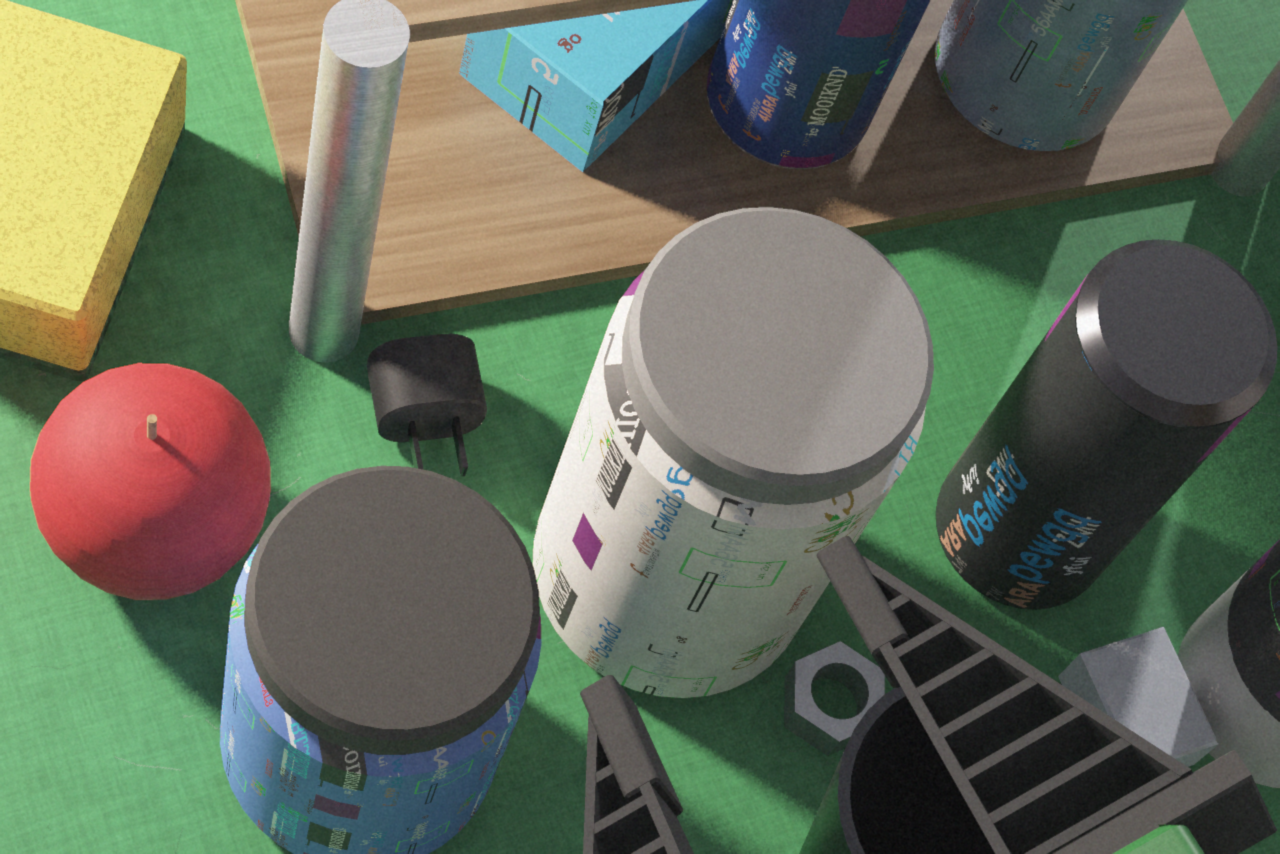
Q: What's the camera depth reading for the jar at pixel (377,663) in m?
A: 0.582
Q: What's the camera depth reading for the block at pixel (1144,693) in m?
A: 0.711
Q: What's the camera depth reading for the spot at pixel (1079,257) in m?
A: 0.795
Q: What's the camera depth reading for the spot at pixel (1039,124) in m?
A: 0.780
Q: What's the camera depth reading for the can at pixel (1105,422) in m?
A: 0.634
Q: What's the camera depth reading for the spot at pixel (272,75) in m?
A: 0.762
